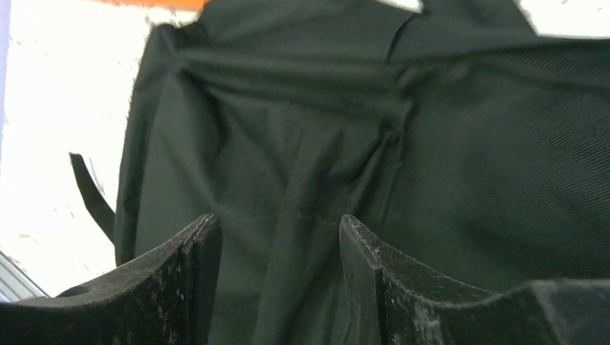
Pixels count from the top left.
Between the surface at <140, 327> and the surface at <237, 310>, the one lying at greater depth is the surface at <237, 310>.
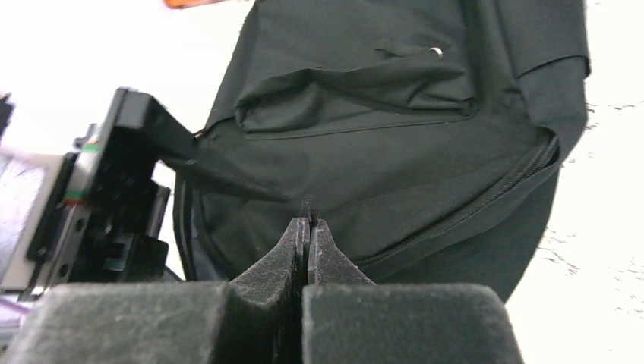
Between the surface at <512, 115> and the surface at <74, 86>, the one lying at greater depth is the surface at <74, 86>.
